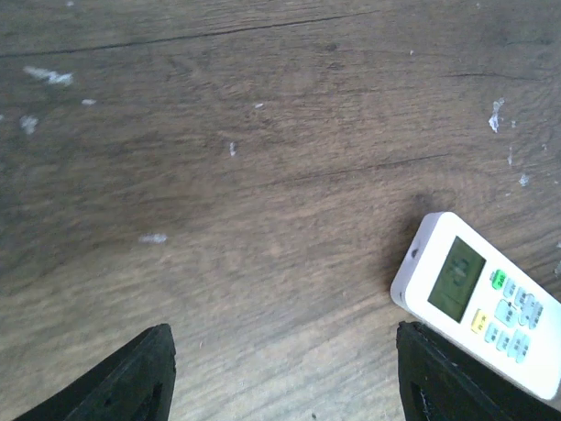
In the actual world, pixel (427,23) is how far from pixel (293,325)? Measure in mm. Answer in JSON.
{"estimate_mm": 179}

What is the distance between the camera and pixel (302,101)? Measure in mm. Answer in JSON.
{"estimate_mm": 171}

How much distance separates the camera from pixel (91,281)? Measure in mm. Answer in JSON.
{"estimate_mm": 135}

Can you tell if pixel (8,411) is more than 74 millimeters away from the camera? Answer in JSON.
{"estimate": true}

